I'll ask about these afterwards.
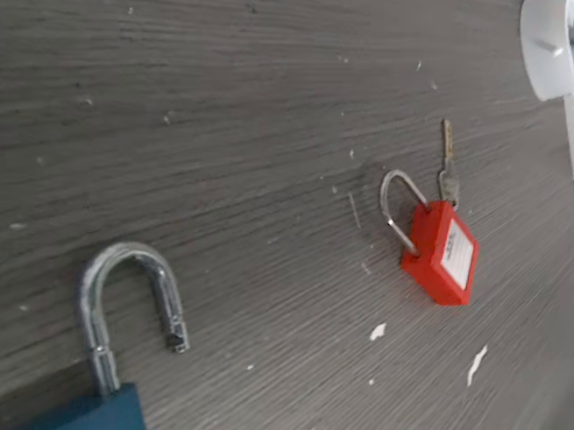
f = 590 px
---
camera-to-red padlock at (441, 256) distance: 30.2 centimetres
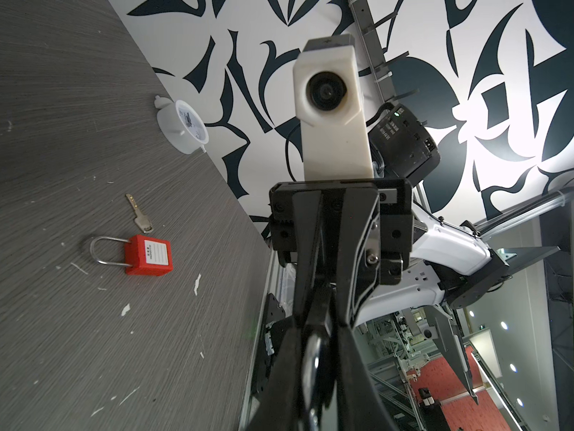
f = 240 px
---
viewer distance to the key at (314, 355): 7.4 centimetres
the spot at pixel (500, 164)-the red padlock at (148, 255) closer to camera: the red padlock at (148, 255)
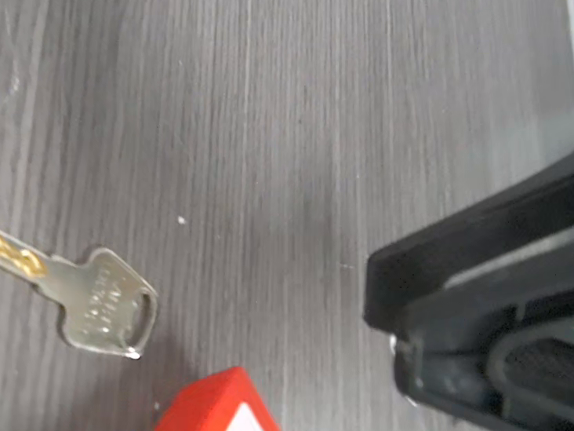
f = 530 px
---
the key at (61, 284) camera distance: 11.6 centimetres
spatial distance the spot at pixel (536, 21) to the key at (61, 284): 30.0 centimetres
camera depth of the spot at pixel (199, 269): 14.4 centimetres
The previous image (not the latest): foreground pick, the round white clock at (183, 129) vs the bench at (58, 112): the bench
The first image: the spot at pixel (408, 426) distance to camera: 30.4 centimetres
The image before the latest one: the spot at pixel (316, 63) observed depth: 11.5 centimetres
